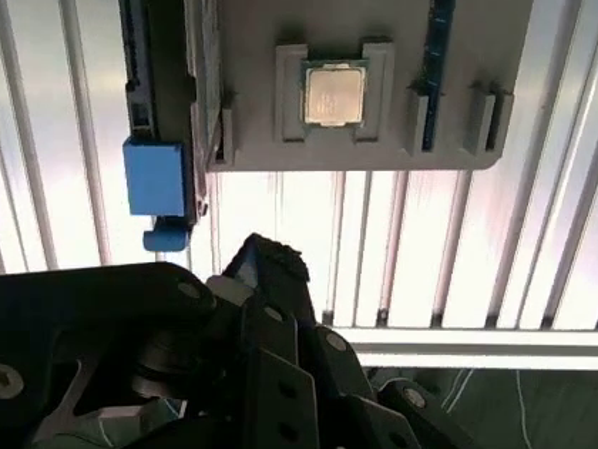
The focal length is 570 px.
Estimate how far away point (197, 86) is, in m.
0.193
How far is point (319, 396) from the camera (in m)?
0.112
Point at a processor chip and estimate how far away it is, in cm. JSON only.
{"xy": [335, 86], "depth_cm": 31.3}
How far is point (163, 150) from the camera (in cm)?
19.7
